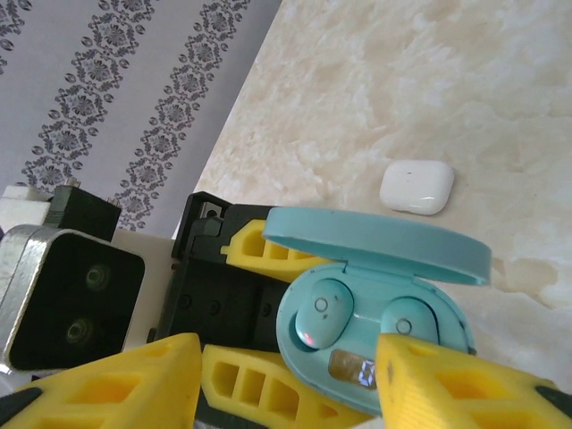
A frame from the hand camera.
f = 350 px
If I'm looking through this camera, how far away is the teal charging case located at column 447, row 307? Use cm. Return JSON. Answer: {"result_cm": 9.5}
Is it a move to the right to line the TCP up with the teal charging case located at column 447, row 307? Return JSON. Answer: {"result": true}
